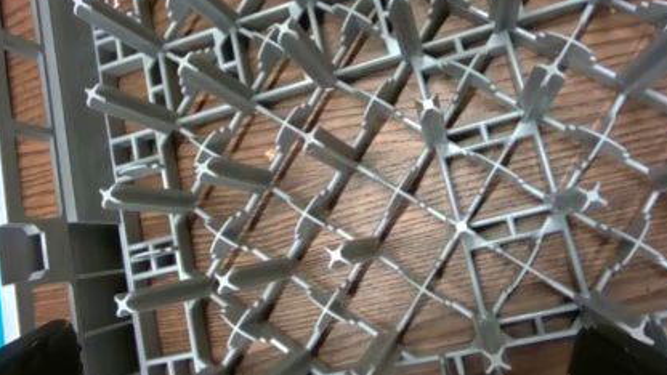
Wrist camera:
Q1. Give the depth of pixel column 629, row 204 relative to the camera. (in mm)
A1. 281 mm.

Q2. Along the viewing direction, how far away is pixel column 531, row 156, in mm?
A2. 289 mm.

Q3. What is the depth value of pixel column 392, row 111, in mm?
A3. 292 mm.

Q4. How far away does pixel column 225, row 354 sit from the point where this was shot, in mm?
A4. 324 mm.

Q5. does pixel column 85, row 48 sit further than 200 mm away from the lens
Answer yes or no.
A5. Yes.

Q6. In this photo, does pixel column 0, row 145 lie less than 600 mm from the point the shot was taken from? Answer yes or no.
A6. Yes.

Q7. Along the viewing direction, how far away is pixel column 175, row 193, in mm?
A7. 306 mm.

